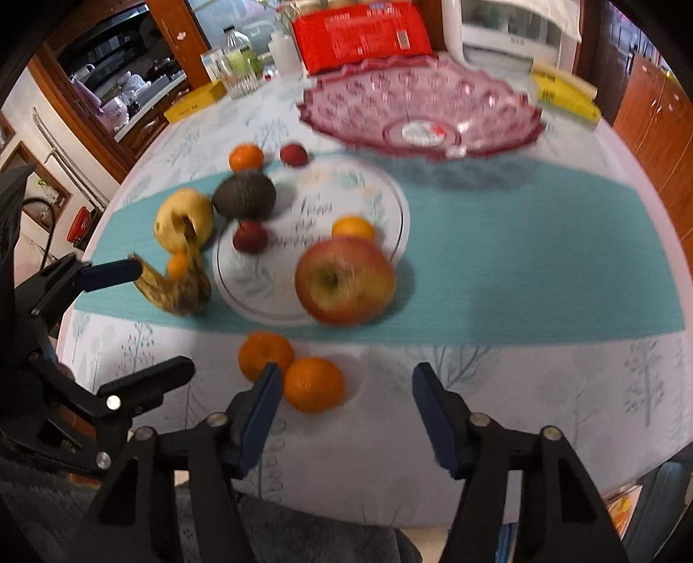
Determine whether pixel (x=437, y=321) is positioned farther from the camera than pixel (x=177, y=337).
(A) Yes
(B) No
(B) No
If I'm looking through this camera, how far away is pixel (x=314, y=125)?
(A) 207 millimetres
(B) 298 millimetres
(A) 207 millimetres
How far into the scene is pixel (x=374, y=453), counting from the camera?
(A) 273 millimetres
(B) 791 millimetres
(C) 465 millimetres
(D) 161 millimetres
(D) 161 millimetres
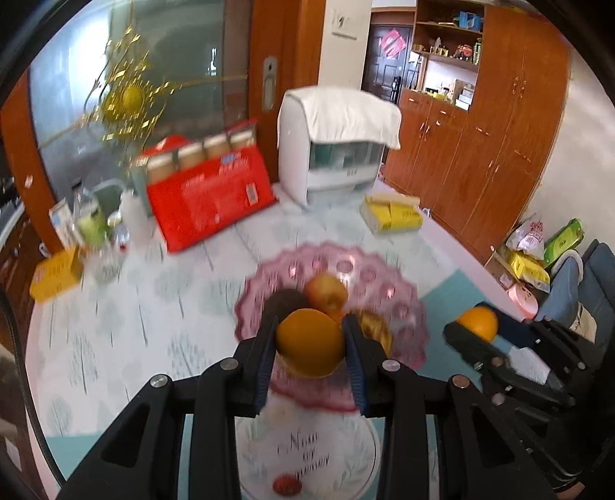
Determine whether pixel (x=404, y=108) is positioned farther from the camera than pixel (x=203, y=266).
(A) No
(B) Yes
(B) Yes
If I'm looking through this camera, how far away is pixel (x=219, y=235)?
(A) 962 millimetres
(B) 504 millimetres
(B) 504 millimetres
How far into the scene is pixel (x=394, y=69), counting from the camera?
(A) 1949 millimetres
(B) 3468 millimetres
(A) 1949 millimetres
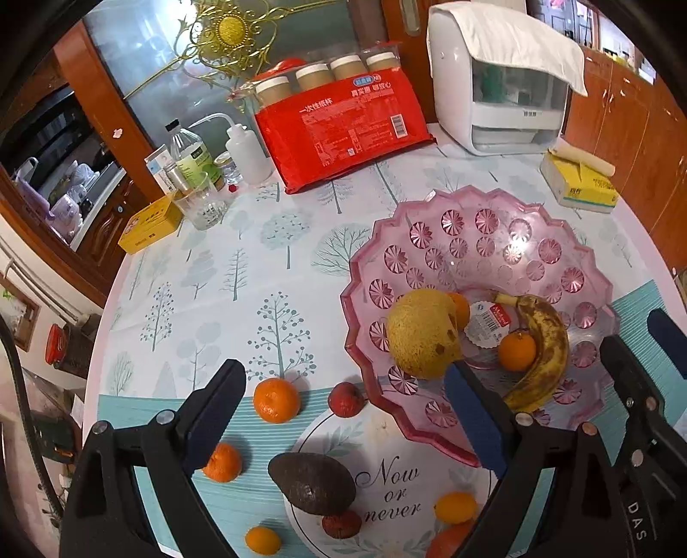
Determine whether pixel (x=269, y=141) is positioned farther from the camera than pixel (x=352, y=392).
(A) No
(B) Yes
(B) Yes
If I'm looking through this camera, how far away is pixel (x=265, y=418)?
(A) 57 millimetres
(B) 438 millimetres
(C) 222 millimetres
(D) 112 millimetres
(C) 222 millimetres
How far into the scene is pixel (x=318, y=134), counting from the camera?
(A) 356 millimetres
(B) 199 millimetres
(A) 356 millimetres
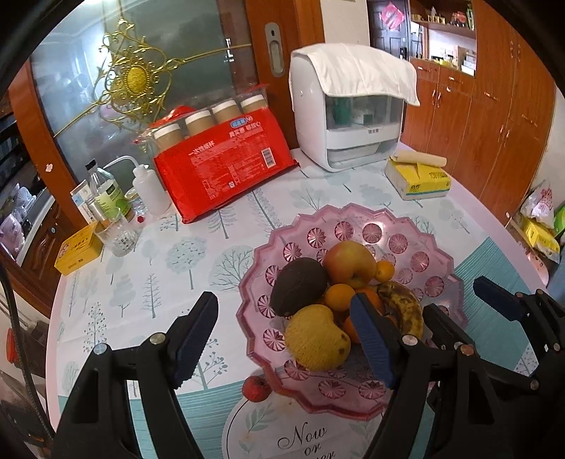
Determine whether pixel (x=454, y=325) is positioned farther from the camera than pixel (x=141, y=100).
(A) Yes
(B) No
(B) No
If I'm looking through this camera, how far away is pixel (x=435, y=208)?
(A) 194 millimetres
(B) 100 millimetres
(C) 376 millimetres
(C) 376 millimetres
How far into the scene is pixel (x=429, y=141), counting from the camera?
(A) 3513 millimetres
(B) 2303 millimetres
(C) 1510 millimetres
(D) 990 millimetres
(C) 1510 millimetres
